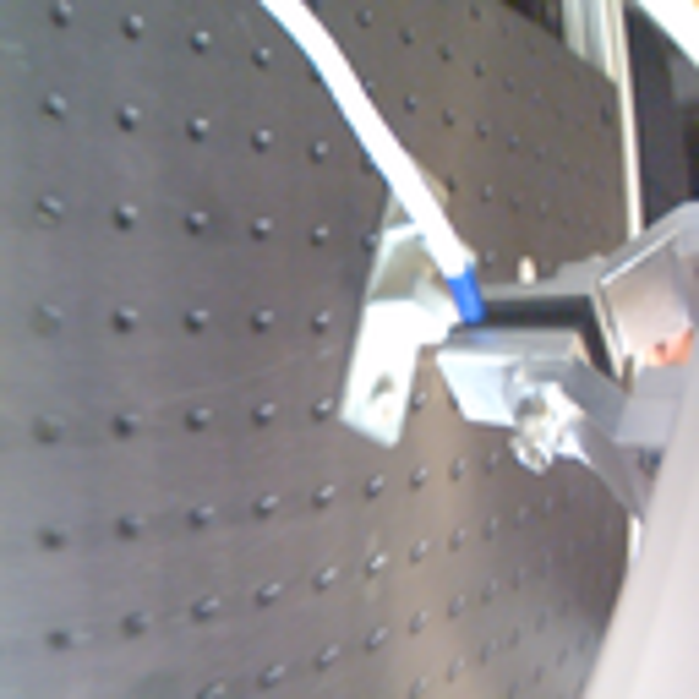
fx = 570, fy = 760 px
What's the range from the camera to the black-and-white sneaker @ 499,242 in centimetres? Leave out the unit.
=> Not visible.
Point 379,210 vs point 79,406, which is nearer the lens?
=> point 79,406
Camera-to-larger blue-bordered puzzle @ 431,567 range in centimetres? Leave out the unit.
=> Not visible.
How far is the small metal bracket @ 395,330 from point 505,668 in centimetres? Leave out the unit.
=> 15.0
